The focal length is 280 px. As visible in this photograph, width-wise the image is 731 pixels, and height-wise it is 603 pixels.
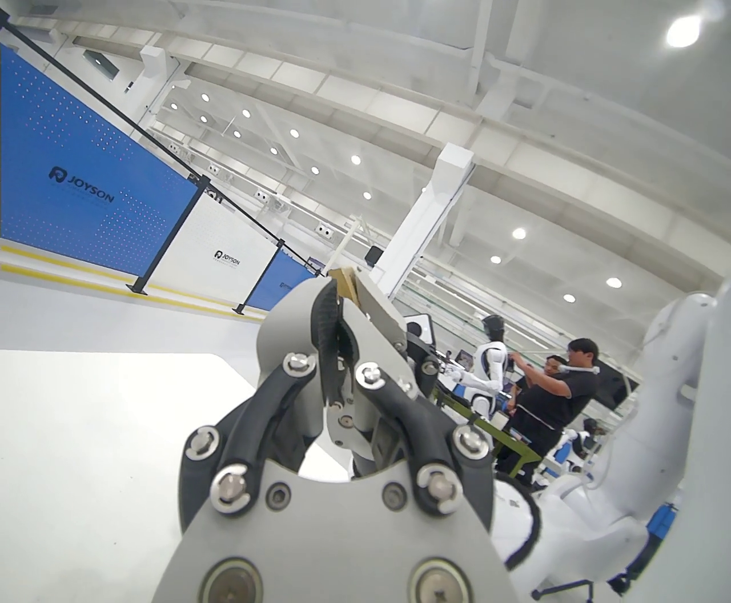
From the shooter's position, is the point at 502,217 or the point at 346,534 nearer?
the point at 346,534

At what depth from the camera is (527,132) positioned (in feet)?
15.395

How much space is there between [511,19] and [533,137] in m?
1.927

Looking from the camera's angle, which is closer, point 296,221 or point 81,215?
point 81,215

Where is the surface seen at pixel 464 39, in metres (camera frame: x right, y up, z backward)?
(1.897, 4.245, -4.067)

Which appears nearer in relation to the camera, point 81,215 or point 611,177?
point 81,215

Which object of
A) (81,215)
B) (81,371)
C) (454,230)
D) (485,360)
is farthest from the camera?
(454,230)

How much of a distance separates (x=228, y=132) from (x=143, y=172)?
7.251 meters

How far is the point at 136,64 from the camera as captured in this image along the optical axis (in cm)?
651.2

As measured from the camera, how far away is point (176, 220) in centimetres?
234.9

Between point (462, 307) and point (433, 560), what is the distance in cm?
800.5

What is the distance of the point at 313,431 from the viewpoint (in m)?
0.121

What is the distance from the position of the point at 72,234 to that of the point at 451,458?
104.18 inches

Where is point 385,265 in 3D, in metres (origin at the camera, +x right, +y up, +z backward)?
(0.733, 0.729, -5.081)

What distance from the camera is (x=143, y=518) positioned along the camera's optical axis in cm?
28.5

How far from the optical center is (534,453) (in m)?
1.894

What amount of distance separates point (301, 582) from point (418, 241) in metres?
5.189

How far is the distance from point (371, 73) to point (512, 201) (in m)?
4.055

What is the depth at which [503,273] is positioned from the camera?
7161 millimetres

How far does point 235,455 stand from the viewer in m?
0.077

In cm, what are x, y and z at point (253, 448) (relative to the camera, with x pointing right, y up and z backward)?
(-2.7, -4.2, -7.9)

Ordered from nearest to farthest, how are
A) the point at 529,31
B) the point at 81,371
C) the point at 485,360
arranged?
the point at 81,371 → the point at 485,360 → the point at 529,31

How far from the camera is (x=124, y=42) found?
636.2cm
